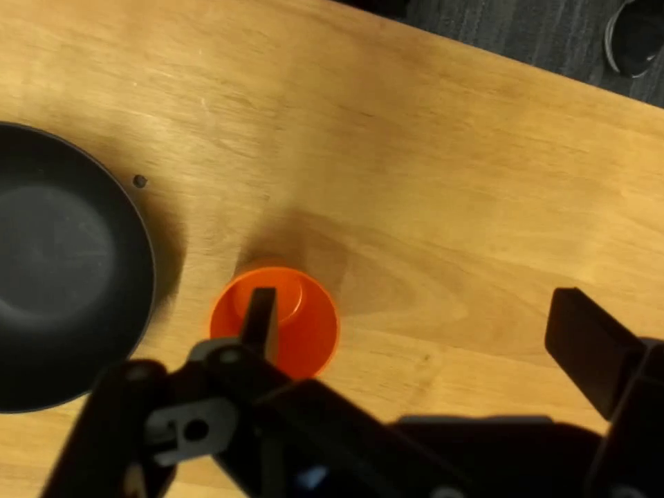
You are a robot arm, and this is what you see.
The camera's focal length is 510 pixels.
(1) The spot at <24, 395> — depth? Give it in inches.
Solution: ~12.2 in
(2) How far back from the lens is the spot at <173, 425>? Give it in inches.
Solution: ~4.3 in
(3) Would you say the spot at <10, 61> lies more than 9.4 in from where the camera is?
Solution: Yes
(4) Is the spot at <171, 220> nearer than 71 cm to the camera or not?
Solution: Yes
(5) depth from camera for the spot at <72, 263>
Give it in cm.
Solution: ~34.9 cm
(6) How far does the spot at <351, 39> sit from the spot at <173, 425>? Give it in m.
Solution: ~0.308 m
